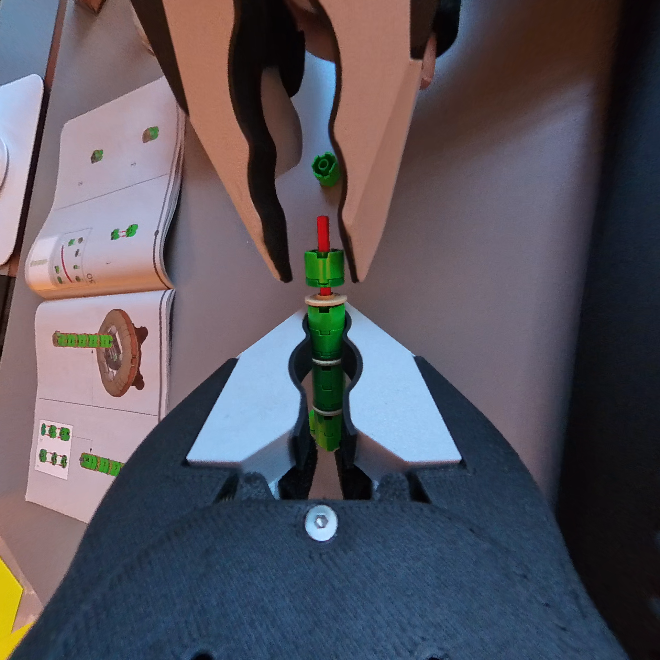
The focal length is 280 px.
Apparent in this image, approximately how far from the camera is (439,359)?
0.15m

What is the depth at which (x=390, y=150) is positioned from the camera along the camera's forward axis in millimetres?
83

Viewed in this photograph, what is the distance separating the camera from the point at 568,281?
5.06 inches

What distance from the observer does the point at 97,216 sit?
25.1cm

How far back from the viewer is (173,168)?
8.87 inches

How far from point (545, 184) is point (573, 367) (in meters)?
0.09

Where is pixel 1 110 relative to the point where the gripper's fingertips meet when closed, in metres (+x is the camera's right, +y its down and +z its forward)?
(-0.407, -0.258, 0.191)

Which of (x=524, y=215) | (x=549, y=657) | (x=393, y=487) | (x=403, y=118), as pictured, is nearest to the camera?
(x=549, y=657)

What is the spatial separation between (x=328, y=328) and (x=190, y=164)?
208 mm

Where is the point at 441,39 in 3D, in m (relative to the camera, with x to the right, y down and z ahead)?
(0.049, -0.129, 0.123)

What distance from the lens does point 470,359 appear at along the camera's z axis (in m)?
0.14

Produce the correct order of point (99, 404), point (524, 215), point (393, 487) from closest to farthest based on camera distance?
point (393, 487), point (524, 215), point (99, 404)

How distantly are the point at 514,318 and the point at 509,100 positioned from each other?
0.371 ft

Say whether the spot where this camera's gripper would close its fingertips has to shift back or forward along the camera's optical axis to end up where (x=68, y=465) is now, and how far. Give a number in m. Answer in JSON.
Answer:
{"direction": "forward", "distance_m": 0.096}

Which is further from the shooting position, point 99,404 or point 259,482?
point 99,404

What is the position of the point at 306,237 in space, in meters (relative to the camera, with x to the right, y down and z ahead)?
(-0.016, -0.061, 0.181)

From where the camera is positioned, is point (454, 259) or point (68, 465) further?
point (68, 465)

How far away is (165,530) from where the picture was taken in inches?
1.94

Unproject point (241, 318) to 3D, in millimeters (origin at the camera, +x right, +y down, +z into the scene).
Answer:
(-62, -8, 194)

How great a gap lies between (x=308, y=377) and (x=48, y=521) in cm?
29.6

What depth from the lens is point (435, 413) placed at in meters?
0.07

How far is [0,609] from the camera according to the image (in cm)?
26.9

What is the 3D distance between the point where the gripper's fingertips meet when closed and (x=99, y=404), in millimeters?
232

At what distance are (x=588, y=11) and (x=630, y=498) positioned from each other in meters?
0.22

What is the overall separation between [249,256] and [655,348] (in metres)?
0.21

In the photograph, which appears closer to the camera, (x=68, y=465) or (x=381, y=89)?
(x=381, y=89)

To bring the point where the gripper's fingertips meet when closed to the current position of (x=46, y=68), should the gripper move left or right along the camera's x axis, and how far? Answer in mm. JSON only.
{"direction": "left", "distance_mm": 329}
